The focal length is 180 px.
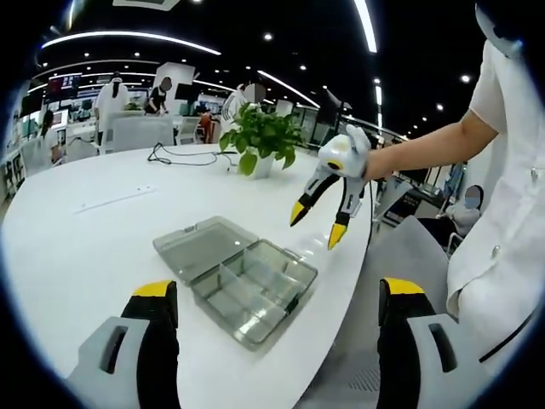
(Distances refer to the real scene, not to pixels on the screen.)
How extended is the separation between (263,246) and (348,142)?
0.227 m

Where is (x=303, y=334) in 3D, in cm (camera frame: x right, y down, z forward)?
(3.9, 18.6, 20.4)

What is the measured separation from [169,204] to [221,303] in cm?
31.0

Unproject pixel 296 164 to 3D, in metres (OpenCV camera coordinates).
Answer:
(0.141, -0.269, 1.227)

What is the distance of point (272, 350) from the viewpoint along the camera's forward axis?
6.84 inches

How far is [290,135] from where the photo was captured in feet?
2.258

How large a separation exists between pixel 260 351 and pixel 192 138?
3275 millimetres

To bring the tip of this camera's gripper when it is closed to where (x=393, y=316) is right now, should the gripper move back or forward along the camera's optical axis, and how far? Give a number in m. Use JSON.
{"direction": "back", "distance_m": 0.054}

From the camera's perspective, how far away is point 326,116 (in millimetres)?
2085

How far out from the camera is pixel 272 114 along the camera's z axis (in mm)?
700

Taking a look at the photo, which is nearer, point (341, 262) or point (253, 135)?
point (341, 262)

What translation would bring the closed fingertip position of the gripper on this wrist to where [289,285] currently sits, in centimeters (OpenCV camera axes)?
(1.8, 8.3, 17.0)

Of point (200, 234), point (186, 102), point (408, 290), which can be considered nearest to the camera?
point (408, 290)

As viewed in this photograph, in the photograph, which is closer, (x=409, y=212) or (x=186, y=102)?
(x=409, y=212)

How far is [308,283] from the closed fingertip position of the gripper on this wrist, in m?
0.149

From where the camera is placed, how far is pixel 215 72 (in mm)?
4246

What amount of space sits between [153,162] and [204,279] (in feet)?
2.298

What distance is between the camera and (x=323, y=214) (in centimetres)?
59.1

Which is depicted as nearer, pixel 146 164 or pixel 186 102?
pixel 146 164

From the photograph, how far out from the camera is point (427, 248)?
0.239m

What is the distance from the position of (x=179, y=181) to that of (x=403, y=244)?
0.672m

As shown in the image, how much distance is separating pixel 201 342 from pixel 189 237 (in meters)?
0.193

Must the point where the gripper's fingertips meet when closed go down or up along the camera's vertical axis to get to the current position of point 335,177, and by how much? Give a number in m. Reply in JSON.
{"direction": "up", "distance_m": 0.106}

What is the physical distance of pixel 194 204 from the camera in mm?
449

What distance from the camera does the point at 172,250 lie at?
25.4cm

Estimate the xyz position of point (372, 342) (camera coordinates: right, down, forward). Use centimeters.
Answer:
(13.3, 19.2, 16.5)

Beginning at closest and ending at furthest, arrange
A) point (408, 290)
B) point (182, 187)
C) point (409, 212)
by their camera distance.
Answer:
point (408, 290)
point (182, 187)
point (409, 212)
